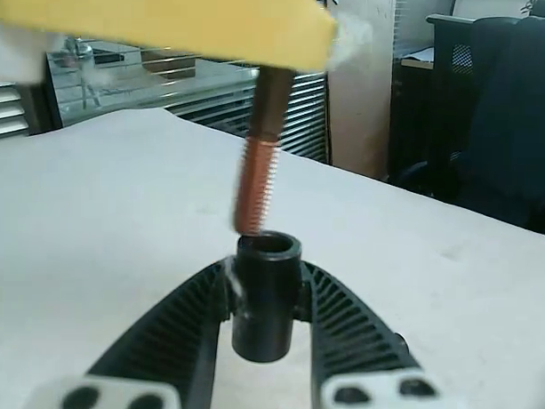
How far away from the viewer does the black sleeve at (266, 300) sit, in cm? The black sleeve at (266, 300) sits about 11.8 cm away.
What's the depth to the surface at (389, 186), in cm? It's about 49.3 cm away.
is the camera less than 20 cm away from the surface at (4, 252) No
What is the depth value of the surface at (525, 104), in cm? 41.2 cm or so.
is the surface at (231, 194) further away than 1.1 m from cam No
